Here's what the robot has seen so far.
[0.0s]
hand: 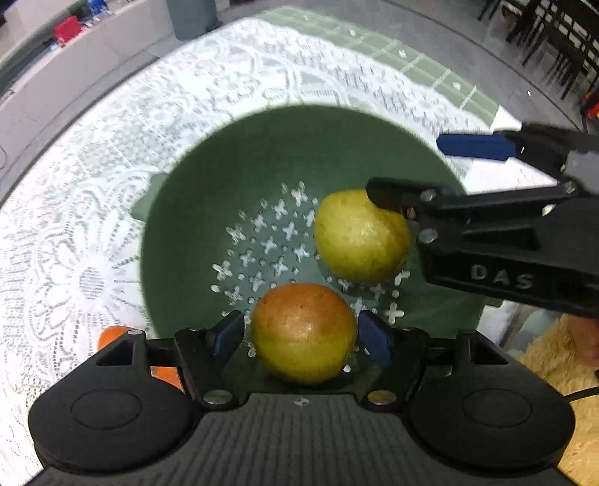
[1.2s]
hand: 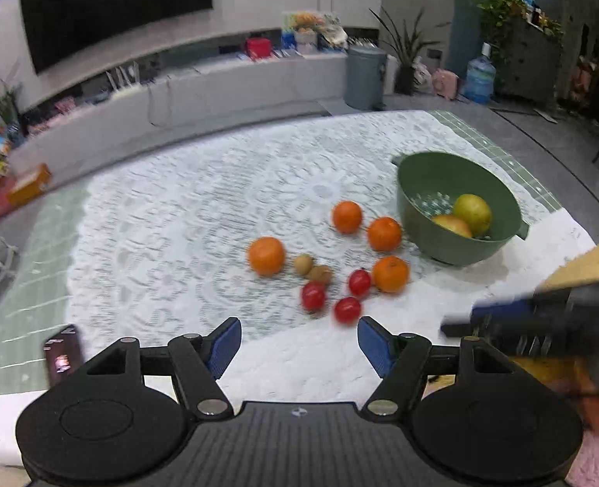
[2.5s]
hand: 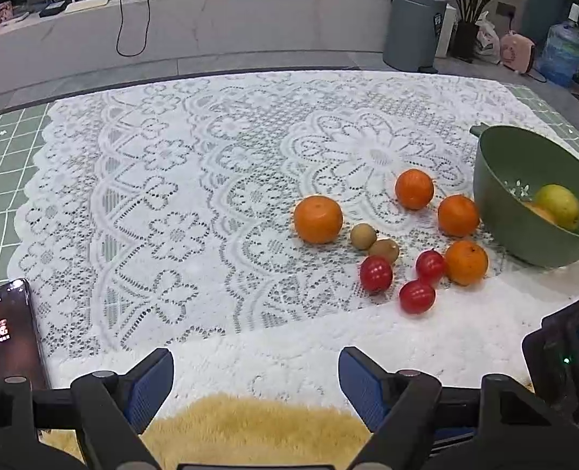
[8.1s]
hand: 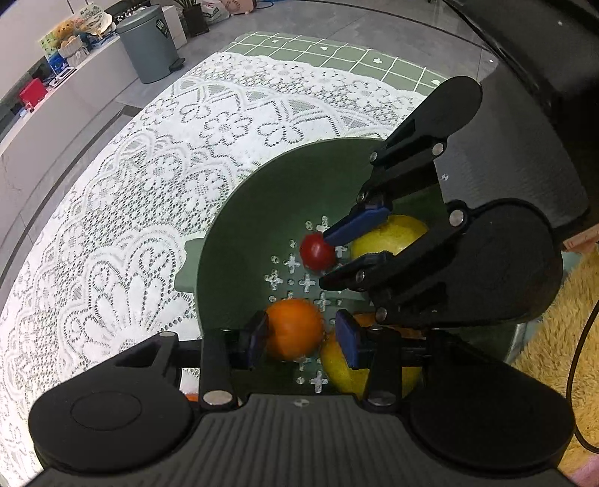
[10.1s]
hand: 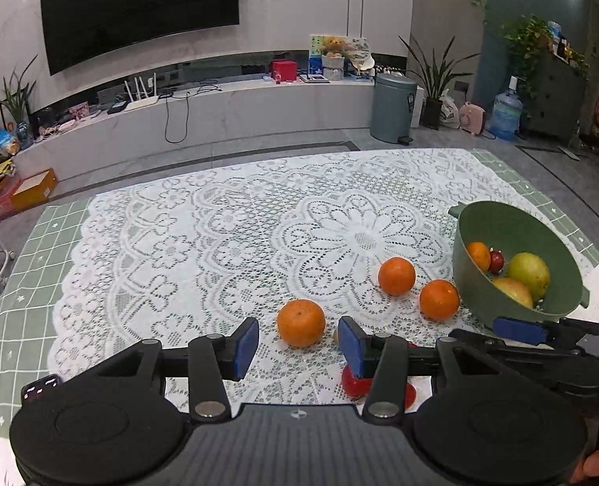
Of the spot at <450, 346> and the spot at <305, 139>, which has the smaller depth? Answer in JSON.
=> {"result": "spot at <450, 346>"}
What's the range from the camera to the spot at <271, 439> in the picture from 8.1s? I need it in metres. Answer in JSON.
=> {"result_m": 0.048}
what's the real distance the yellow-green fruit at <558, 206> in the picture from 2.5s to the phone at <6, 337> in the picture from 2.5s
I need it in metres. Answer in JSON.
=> {"result_m": 0.587}
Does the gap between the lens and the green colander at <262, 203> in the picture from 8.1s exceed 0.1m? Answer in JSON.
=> {"result": true}
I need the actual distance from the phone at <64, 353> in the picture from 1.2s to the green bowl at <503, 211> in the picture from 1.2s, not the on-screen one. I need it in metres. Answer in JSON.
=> {"result_m": 0.656}
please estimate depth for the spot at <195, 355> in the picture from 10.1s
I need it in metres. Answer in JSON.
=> {"result_m": 0.088}
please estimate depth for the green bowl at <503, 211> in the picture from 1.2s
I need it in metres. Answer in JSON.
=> {"result_m": 0.362}
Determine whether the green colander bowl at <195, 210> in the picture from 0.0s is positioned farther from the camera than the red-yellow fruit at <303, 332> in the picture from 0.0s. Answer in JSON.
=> {"result": true}
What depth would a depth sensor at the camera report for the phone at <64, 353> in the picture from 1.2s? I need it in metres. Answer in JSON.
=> {"result_m": 0.266}
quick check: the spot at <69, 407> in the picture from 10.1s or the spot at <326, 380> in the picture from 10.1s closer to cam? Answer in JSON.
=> {"result": "spot at <69, 407> in the picture from 10.1s"}
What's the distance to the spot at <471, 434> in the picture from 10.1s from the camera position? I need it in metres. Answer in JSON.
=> {"result_m": 0.044}
